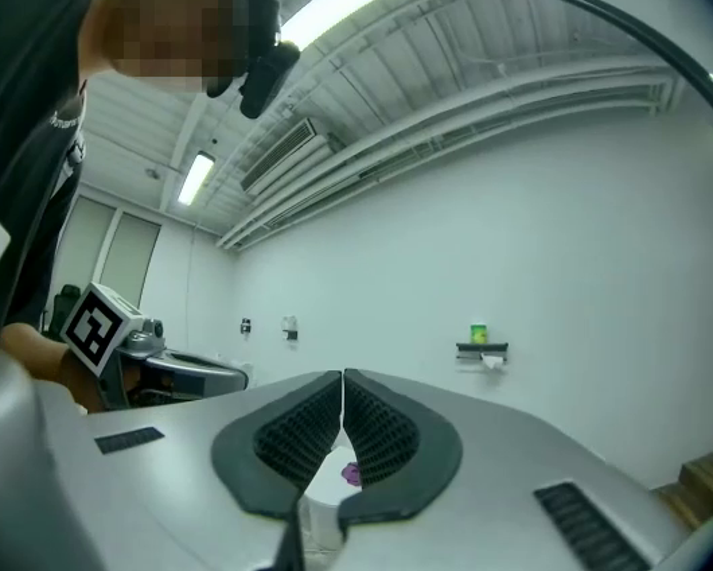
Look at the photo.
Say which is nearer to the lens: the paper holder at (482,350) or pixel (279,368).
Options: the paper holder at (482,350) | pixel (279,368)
the paper holder at (482,350)
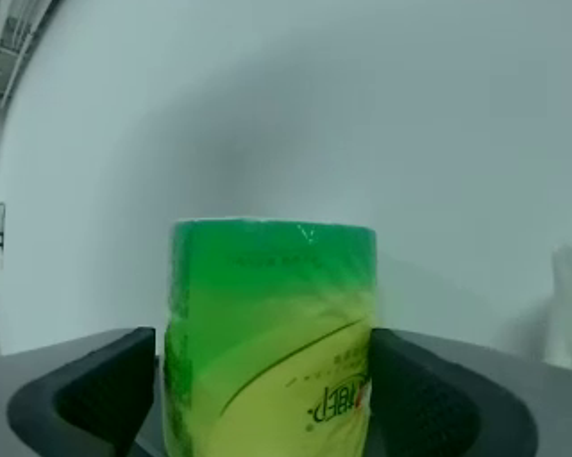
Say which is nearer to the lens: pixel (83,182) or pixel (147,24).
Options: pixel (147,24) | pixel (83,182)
pixel (147,24)
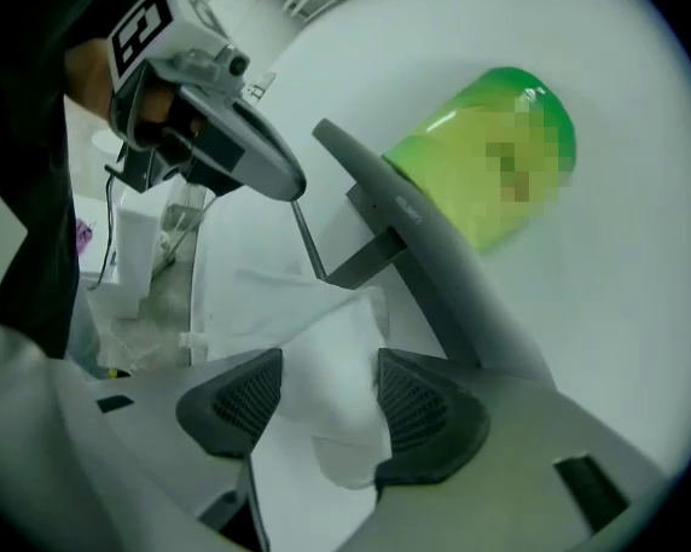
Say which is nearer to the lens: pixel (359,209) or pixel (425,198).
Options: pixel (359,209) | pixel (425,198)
pixel (425,198)
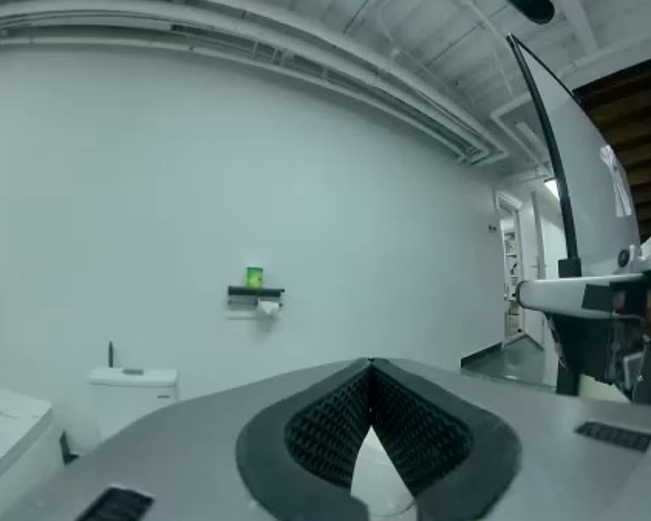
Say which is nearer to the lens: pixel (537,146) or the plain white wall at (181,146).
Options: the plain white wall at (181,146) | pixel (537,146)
the plain white wall at (181,146)
